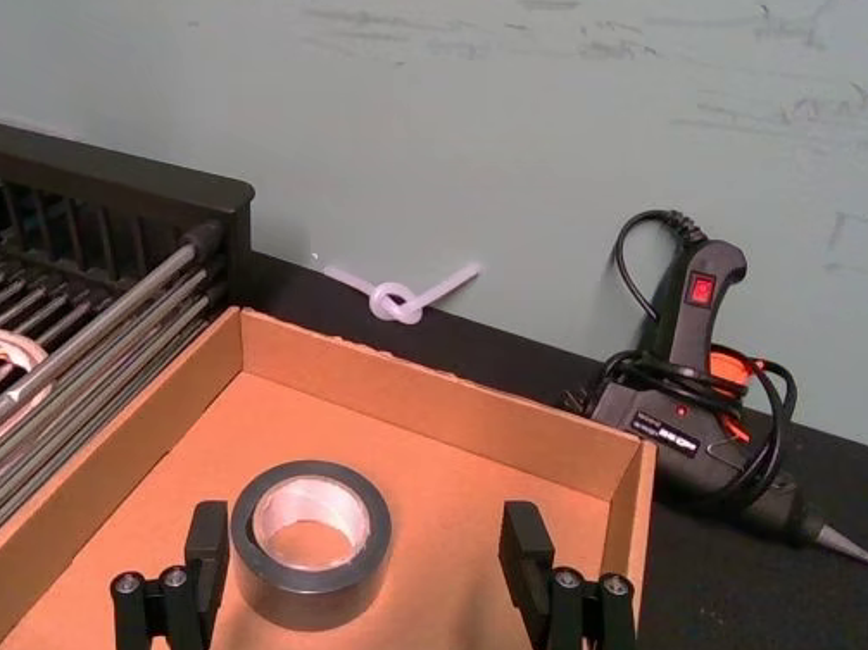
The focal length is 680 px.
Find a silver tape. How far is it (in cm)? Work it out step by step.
Pixel: (306, 593)
Edge pixels: (311, 461), (311, 630)
Span in the image = 630 - 461 = 169 px
Physical span ≈ 6.3 cm
Depth = focal length × physical span / span in the image = 680 × 6.3 / 169 = 25.3 cm
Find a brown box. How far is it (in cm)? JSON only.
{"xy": [11, 643], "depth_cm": 24.0}
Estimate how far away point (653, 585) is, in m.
0.268
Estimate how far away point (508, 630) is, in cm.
25.2
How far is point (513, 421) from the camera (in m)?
0.300
